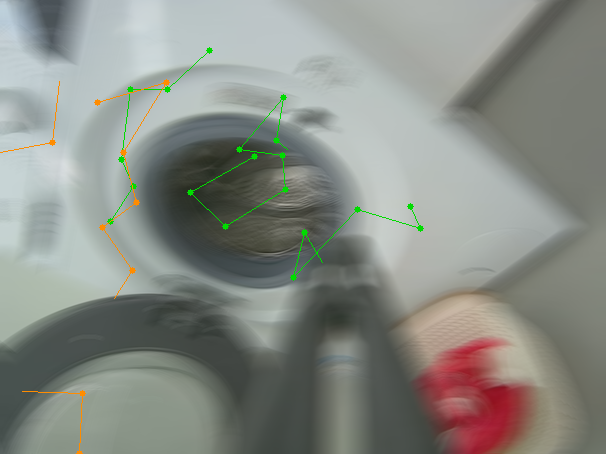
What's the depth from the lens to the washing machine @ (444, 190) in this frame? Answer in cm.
45.8
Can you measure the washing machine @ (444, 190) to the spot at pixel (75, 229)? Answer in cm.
58.4
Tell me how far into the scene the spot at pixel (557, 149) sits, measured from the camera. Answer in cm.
61.2
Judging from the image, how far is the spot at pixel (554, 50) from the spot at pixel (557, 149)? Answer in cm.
31.6
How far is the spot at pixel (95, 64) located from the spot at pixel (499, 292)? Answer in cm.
72.0
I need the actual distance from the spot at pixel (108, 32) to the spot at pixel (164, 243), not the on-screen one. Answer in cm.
32.7
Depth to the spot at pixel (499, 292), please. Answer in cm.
59.5
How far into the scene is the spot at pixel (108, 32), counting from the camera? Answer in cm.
37.1
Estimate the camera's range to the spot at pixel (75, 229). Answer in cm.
56.1
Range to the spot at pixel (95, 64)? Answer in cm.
39.5
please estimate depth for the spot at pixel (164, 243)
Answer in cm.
59.0
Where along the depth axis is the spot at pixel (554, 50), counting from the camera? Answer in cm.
73.1
